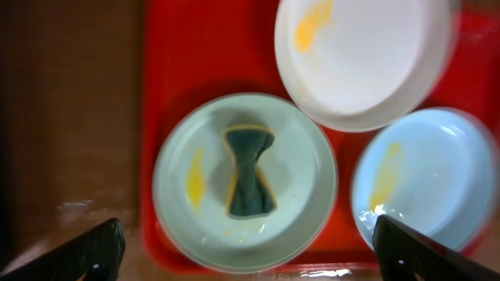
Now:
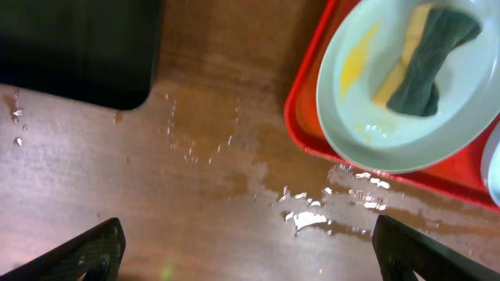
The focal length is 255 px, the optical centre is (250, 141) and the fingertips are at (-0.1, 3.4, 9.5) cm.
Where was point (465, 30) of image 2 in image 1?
[257, 143]
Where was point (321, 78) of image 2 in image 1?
[164, 204]
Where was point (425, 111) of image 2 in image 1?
[263, 209]
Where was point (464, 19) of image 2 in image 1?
[252, 135]
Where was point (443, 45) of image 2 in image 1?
[245, 159]
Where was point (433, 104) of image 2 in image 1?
[267, 202]
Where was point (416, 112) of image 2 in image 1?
[257, 212]
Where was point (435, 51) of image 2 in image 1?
[243, 164]
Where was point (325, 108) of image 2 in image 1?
[181, 229]
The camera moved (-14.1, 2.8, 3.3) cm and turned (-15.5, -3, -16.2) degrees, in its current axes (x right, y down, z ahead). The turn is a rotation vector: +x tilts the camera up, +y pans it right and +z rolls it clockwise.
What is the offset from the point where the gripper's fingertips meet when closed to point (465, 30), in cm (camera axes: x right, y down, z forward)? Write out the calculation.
In image 1: (257, 143)
Lens distortion: small
Corrected for the turn = (257, 143) rotated by (15.5, 3, 16.2) degrees = (280, 77)
Shift in x = 280 - 465 = -185 px
Pixels from centre = 280 - 250 = 30 px
Depth = (focal length * move right - pixels from centre * move ahead) / shift = (255 * (-14.1) - 30 * 3.3) / (-185) = (-3595.5 - 99) / (-185) = -3694.5 / (-185) = 20.0 cm
Right of the camera: about 17.1 cm
Down from the camera: about -8.9 cm
Offset = (right, down, depth) - fingertips = (17.1, -8.9, 20.0) - (-0.1, 3.4, 9.5) = (17.2, -12.3, 10.5) cm
Is that point where the fingertips would close? no
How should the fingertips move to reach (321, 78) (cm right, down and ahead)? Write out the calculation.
In image 1: (164, 204)
Lens distortion: small
Corrected for the turn = (164, 204) rotated by (15.5, 3, 16.2) degrees = (176, 111)
Shift in x = 176 - 321 = -145 px
Pixels from centre = 176 - 250 = -74 px
Depth = (focal length * move right - pixels from centre * move ahead) / shift = (255 * (-14.1) - (-74) * 3.3) / (-145) = (-3595.5 - (-244.2)) / (-145) = -3351.3 / (-145) = 23.1 cm
Right of the camera = (x - centre x) * depth / focal length = (321 - 250) * 23.1 / 255 = 6.4 cm
Down from the camera = (y - centre y) * depth / focal length = (78 - 141) * 23.1 / 255 = -5.7 cm
Offset = (right, down, depth) - fingertips = (6.4, -5.7, 23.1) - (-0.1, 3.4, 9.5) = (6.5, -9.1, 13.6) cm
Is that point where the fingertips would close? no
